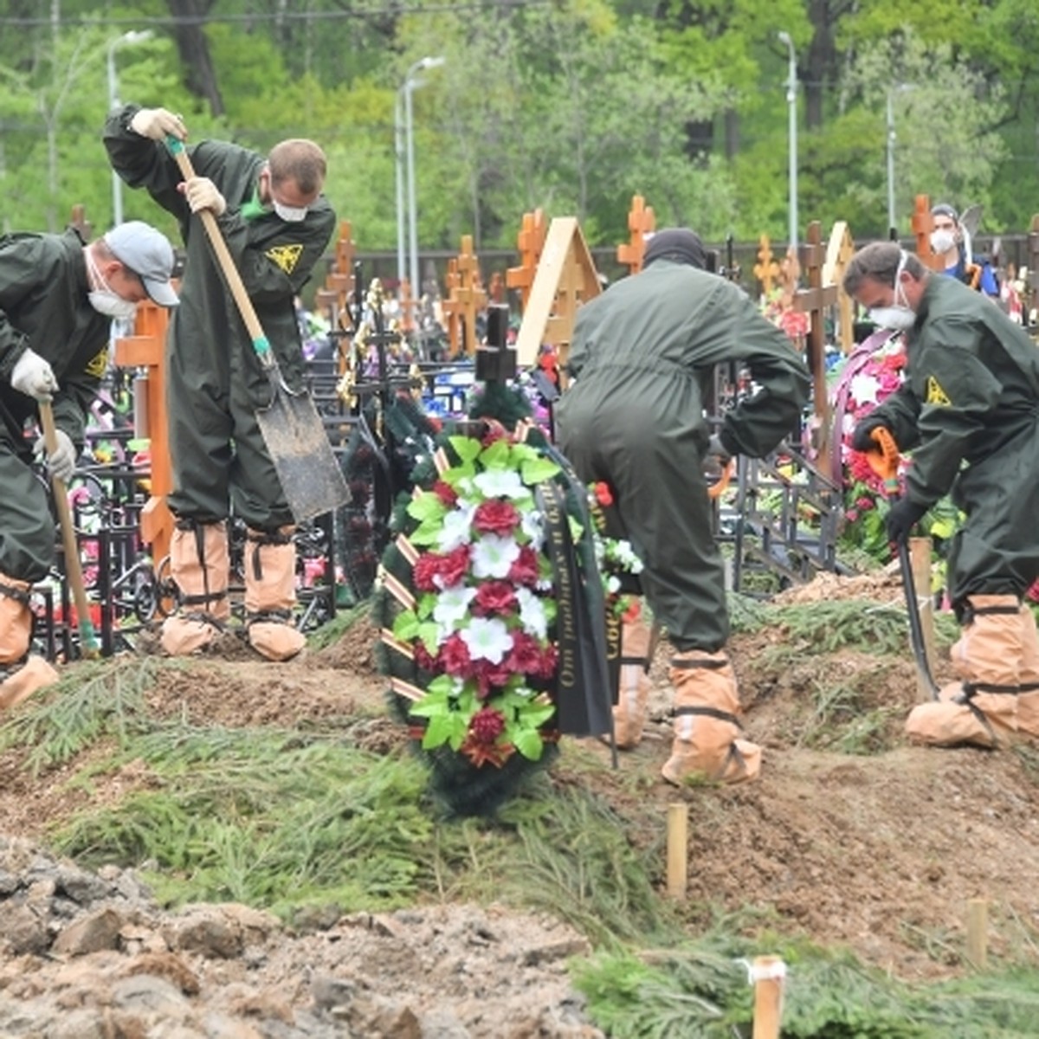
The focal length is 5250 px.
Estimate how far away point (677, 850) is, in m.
14.367
